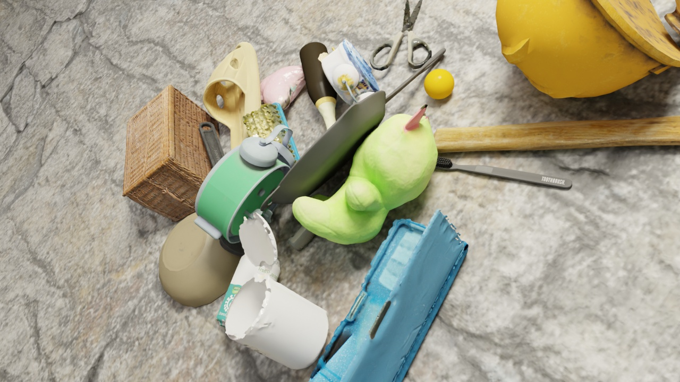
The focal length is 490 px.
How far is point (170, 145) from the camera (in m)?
0.75
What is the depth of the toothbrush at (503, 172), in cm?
56.7
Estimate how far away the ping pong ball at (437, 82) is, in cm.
65.3
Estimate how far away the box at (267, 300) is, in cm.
54.7
